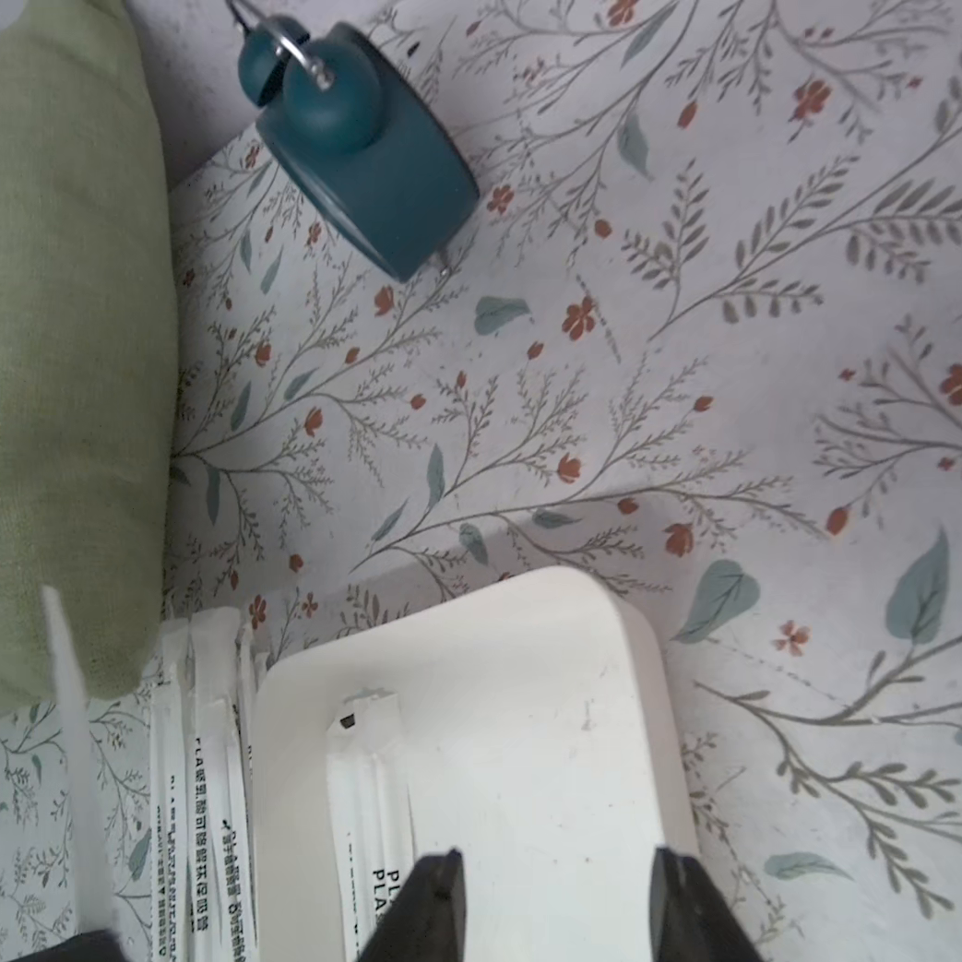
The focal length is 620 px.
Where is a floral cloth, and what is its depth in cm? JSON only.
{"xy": [774, 371], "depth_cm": 21.6}
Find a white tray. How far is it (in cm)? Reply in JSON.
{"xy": [521, 674], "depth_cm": 25.1}
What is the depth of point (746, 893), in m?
0.20
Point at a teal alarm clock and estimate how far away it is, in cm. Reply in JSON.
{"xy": [350, 128], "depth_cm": 24.2}
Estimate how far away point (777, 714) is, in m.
0.20
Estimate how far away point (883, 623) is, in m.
0.19
